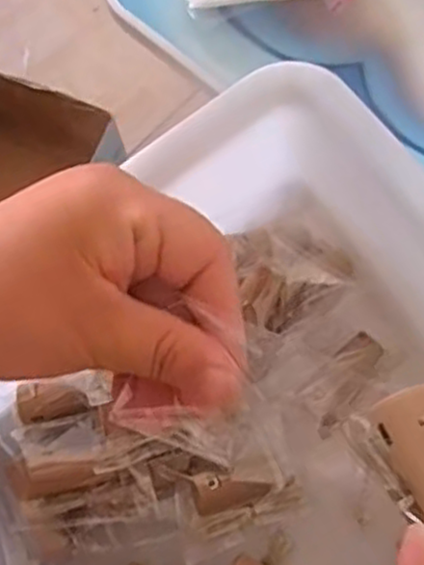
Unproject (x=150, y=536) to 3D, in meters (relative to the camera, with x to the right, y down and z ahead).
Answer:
(-0.031, 0.127, 0.378)

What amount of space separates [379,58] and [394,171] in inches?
3.83

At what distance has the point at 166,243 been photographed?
9.17 inches

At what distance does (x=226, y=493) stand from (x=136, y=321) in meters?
0.163

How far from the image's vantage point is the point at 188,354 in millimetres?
236

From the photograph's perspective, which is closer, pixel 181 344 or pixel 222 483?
pixel 181 344

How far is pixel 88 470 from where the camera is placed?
1.211 feet

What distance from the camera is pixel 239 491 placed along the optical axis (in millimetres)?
368

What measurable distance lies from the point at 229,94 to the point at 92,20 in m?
0.828

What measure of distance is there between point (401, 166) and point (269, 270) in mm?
80

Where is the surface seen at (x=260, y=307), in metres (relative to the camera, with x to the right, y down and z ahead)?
(0.023, 0.011, 0.349)

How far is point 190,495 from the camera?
1.216ft

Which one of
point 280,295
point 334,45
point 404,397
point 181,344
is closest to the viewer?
point 404,397

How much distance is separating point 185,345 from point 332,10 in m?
0.259

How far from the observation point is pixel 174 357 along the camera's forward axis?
0.774ft

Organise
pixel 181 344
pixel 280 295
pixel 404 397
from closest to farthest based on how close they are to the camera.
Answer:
pixel 404 397, pixel 181 344, pixel 280 295

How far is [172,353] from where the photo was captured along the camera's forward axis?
23.6 centimetres

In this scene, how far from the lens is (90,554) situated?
0.384 m

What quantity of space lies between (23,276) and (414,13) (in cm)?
30.2

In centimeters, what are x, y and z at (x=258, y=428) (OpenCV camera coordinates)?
(2.4, 7.5, 38.5)

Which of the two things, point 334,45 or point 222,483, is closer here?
point 222,483

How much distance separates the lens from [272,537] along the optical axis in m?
0.376

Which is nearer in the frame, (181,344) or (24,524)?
(181,344)
